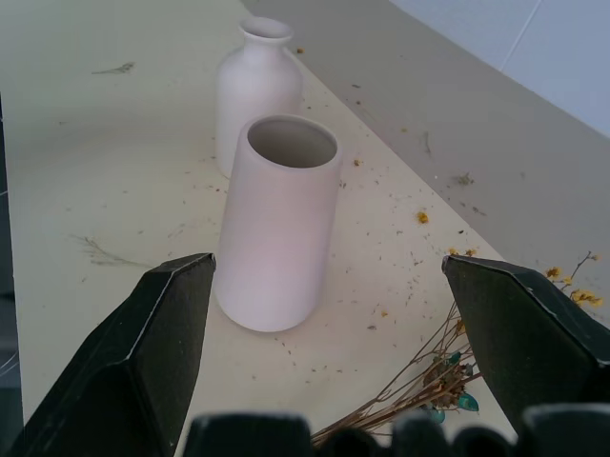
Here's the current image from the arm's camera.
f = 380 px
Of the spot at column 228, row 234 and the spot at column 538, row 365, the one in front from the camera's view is the spot at column 538, row 365.
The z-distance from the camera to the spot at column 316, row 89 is 553 mm.
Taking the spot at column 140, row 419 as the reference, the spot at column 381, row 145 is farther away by 419 mm.
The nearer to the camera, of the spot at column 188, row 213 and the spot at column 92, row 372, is the spot at column 92, row 372.
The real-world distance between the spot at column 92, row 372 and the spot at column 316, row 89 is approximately 549 mm.
